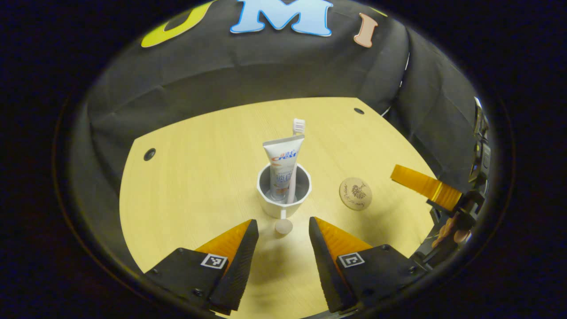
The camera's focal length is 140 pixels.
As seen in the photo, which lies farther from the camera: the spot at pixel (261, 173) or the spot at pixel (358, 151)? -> the spot at pixel (358, 151)
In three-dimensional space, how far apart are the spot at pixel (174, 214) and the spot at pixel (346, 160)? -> approx. 53 cm
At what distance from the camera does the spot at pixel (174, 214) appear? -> approx. 25 cm
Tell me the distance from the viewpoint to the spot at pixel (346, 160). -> approx. 42 cm
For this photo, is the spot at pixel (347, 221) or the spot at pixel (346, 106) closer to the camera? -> the spot at pixel (347, 221)
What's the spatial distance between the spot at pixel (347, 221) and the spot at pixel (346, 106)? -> approx. 69 cm
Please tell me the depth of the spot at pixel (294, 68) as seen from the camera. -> approx. 51 cm
